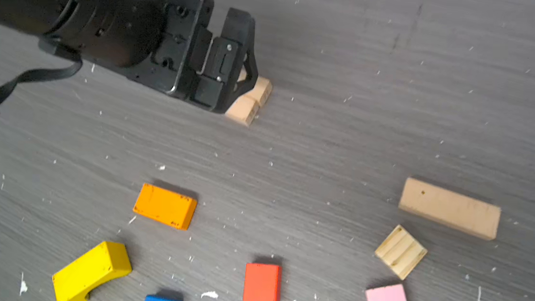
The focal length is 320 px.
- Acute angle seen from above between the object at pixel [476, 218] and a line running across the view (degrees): 24
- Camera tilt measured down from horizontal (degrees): 64
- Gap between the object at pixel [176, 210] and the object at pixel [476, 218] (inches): 8
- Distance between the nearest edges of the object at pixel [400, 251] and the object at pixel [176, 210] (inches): 7
